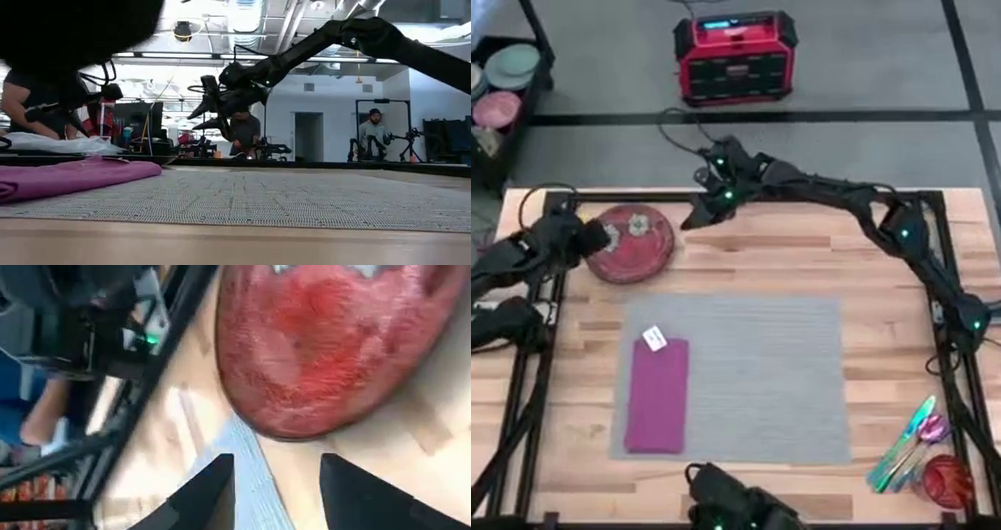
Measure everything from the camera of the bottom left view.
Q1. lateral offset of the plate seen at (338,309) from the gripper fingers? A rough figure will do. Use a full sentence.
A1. The side offset from the fingertips to the plate seen at (338,309) works out to 48 mm to the right.

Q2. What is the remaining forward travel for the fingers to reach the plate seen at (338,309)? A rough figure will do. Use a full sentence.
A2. In the pointing direction, the distance still to close between the jaws and the plate seen at (338,309) is 141 mm.

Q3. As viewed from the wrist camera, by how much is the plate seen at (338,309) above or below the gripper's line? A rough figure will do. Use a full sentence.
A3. The tool-frame vertical offset from the gripper line to the plate seen at (338,309) comes out to 35 mm up.

